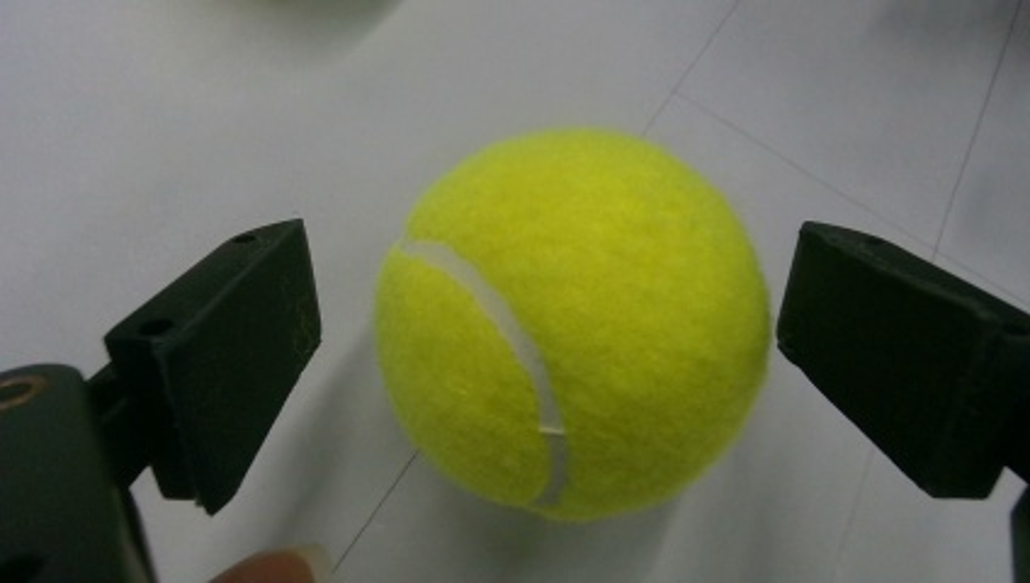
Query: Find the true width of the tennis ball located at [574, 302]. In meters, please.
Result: roughly 0.056 meters
